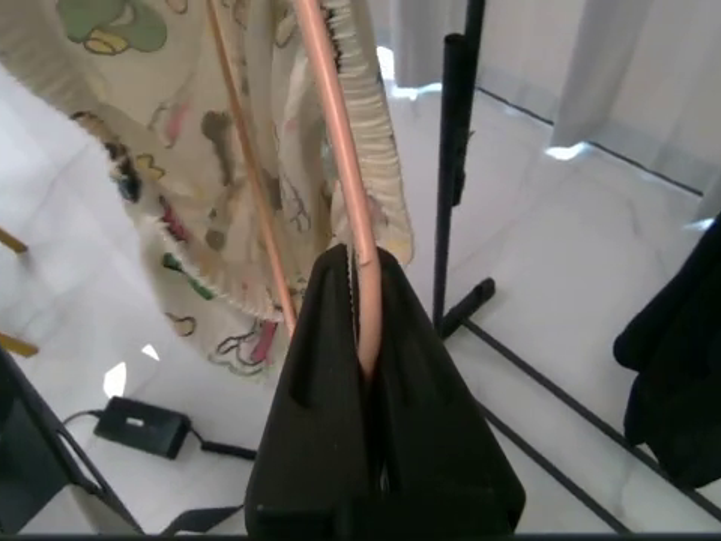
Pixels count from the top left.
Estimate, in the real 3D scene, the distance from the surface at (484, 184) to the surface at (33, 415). Around 1.289 meters.
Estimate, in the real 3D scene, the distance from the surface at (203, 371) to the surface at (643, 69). Around 1.337 meters.
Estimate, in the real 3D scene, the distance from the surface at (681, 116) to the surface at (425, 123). Around 0.680 meters.
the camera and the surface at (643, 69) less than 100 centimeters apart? No.
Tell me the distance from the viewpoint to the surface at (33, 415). Around 0.408 meters.
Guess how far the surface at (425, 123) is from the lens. Around 1.620 meters.
